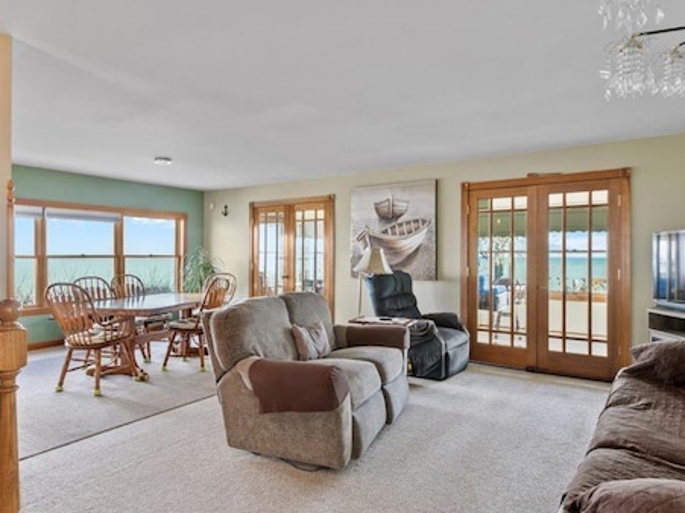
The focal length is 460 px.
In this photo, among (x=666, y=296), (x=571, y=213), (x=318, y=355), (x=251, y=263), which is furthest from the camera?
(x=251, y=263)

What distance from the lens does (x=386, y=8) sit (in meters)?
2.15

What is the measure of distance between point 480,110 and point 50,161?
5017mm

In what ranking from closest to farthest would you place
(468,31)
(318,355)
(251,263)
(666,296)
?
(468,31)
(318,355)
(666,296)
(251,263)

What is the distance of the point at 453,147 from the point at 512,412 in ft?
8.84

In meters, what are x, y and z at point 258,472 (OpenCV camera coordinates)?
(-0.48, 1.25, 2.64)

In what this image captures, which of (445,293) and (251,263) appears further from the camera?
(251,263)

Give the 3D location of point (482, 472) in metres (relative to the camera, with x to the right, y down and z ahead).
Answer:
(0.80, 1.24, 2.61)

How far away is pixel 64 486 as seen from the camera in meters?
2.47

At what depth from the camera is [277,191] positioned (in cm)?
710

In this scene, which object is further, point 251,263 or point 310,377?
point 251,263

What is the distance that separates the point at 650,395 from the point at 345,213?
4493 millimetres

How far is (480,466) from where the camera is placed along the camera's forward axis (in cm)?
269

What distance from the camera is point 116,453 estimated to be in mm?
2887

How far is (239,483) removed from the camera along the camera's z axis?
2.50m

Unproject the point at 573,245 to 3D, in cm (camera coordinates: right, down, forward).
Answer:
(241, -12, 477)

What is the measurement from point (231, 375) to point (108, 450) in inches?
38.2

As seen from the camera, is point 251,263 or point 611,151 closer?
point 611,151

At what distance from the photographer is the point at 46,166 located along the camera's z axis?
5861 mm

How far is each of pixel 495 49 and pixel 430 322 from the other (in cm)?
272

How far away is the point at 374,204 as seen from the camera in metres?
6.07

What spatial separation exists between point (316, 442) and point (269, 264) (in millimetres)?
4834

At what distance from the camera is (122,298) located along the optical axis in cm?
551
